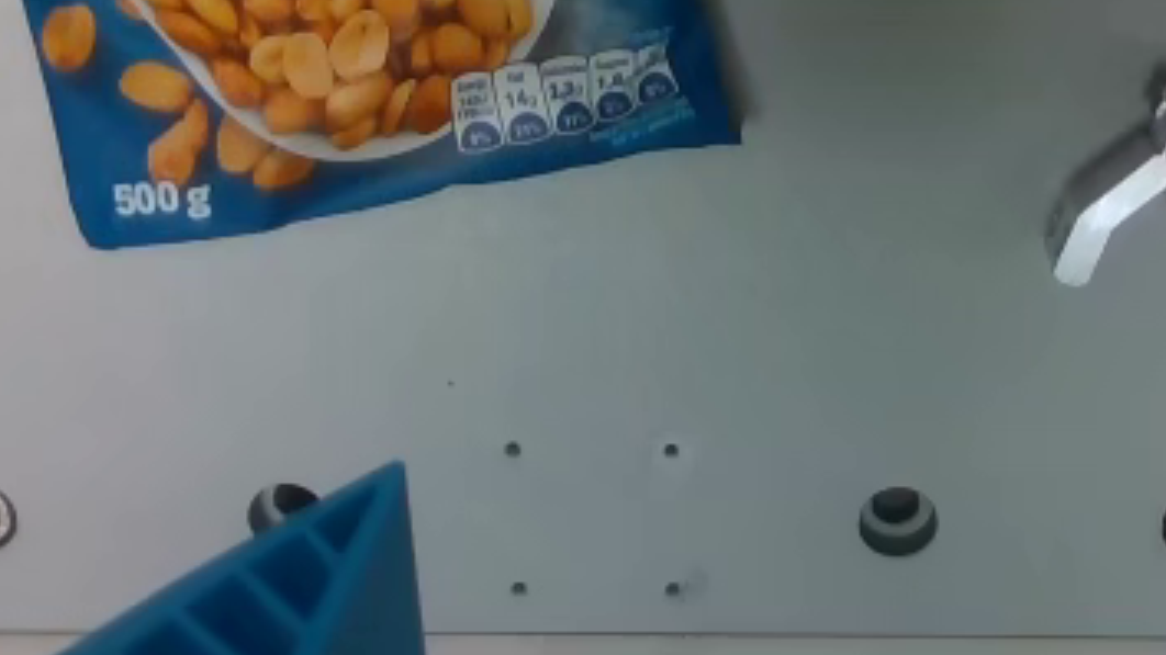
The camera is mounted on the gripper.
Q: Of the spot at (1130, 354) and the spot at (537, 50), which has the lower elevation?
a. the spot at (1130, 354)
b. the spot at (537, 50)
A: a.
